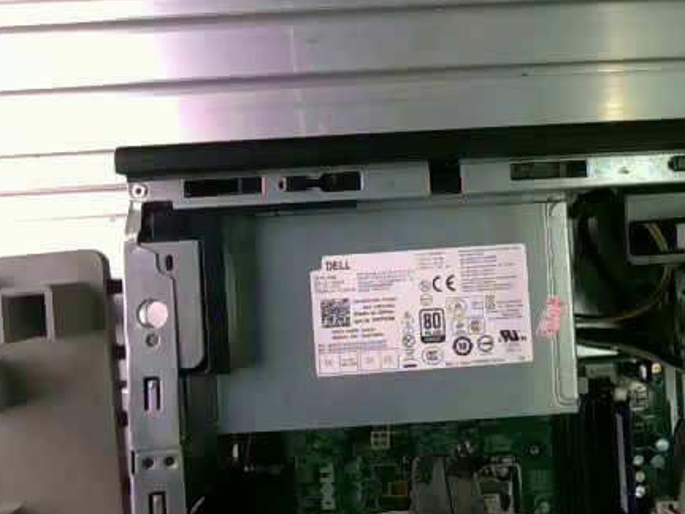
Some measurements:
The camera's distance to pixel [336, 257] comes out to 22.5 centimeters.
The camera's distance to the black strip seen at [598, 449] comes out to 35.1 centimeters.
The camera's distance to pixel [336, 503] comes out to 36.9 centimeters.
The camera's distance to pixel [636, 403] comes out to 35.4 centimeters.
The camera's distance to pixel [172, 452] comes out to 21.7 centimeters.
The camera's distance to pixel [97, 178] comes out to 39.4 centimeters.
